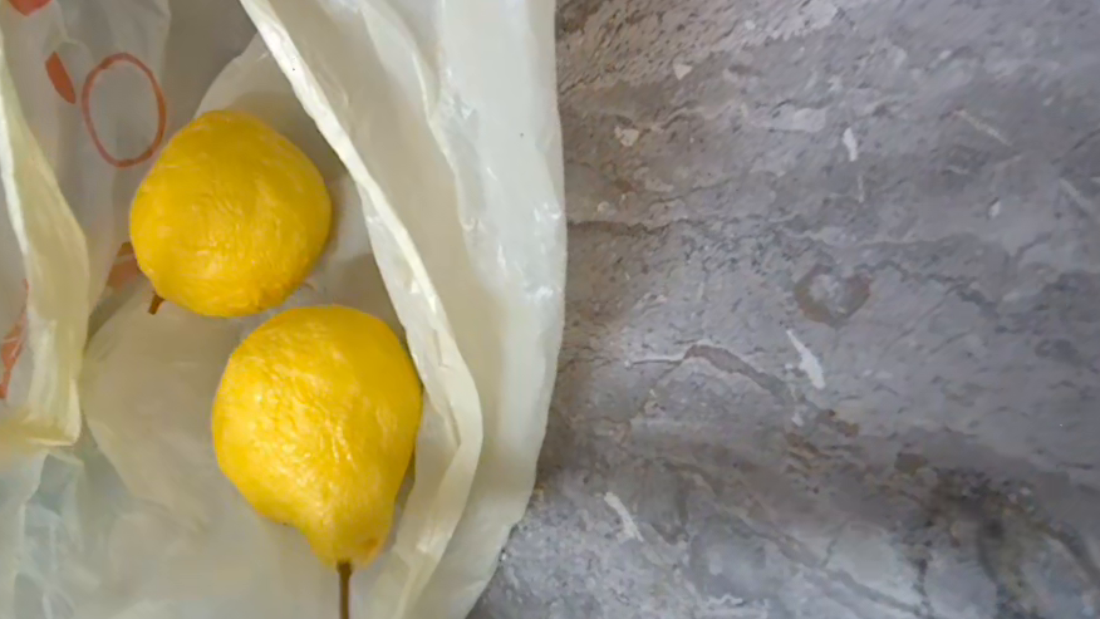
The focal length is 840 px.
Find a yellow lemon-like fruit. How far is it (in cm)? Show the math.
Location: (230, 201)
Endpoints: (176, 302), (285, 138)
Span in pixels = √((285 − 176)² + (302 − 138)²) = 197 px
True span ≈ 5.3 cm
Depth = focal length × true span / span in pixels = 840 × 5.3 / 197 = 22.6 cm
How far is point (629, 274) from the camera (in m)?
0.206
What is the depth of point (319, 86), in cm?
15.3
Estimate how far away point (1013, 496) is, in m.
0.147
